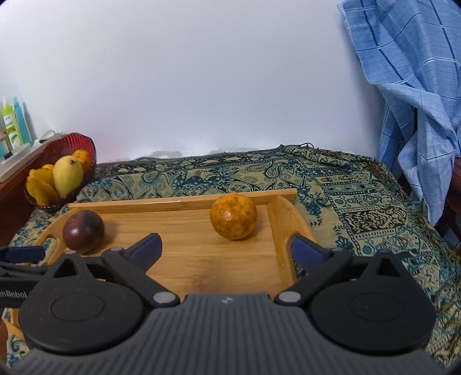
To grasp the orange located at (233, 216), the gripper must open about 5.2 cm.
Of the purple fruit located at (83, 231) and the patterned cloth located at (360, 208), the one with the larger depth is the patterned cloth.
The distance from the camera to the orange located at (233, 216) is 21.9 cm.
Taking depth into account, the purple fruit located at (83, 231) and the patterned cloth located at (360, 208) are 38.2 cm apart.
